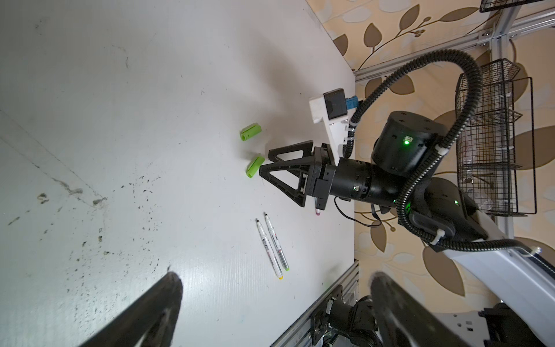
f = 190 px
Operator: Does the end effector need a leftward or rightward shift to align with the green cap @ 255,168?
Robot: left
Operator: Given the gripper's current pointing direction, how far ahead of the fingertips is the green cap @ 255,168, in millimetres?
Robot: 222
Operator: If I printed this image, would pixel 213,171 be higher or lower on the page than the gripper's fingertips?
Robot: higher
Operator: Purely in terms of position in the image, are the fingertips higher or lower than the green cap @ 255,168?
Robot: lower
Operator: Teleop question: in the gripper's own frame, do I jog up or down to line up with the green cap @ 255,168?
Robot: down
